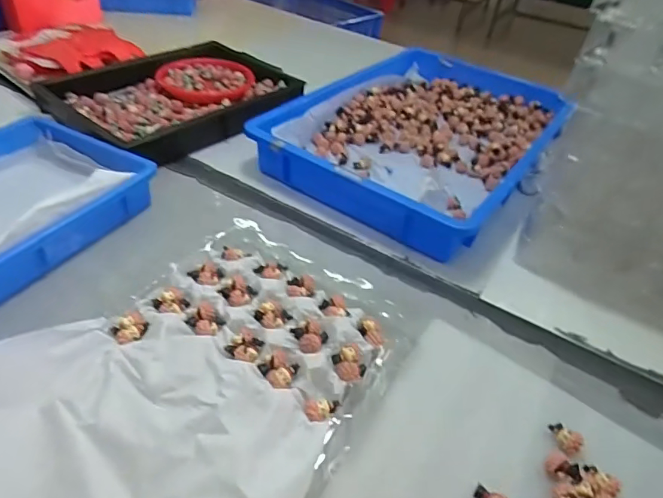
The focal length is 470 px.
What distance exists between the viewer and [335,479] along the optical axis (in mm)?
405

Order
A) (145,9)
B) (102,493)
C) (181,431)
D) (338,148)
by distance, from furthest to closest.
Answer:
(145,9) → (338,148) → (181,431) → (102,493)

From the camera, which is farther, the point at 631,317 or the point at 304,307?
the point at 631,317

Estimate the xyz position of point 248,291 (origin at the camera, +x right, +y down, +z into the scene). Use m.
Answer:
(-0.092, 0.047, 0.514)

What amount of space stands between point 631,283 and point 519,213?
0.669 feet

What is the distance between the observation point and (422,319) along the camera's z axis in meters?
0.55

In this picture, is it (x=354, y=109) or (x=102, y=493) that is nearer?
(x=102, y=493)

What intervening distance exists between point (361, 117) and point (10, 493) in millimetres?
746

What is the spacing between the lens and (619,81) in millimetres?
513

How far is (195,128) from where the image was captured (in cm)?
76.2

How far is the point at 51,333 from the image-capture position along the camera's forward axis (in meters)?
0.42

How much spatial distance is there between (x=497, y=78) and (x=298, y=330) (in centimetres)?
80.3

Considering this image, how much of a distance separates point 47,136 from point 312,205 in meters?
0.41

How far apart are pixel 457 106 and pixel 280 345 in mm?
713

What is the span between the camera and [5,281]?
501 millimetres

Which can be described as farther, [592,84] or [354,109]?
[354,109]

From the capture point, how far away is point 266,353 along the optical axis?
44.7cm

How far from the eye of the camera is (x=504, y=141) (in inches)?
34.69

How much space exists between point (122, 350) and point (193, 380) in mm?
79

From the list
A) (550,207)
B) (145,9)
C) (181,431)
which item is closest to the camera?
(181,431)

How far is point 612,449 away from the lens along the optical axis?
431 millimetres

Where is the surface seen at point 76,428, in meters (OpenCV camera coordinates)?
(-0.203, 0.142, 0.371)

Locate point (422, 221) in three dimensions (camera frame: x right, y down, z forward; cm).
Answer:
(11.5, -3.5, 59.0)
